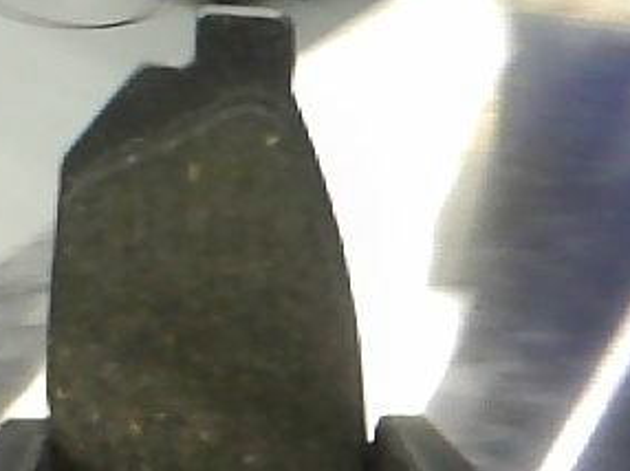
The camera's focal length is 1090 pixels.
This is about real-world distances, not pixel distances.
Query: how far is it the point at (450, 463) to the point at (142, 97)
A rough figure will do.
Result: 5 cm
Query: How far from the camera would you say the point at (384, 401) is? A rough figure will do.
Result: 40 cm
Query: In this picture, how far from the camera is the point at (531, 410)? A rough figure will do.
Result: 39 cm
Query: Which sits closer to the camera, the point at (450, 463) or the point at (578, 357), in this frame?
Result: the point at (450, 463)
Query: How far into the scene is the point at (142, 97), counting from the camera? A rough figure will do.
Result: 12 cm
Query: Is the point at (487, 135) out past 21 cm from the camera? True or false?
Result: true
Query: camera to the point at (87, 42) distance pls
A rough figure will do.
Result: 229 cm
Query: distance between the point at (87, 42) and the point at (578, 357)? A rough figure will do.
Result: 203 cm
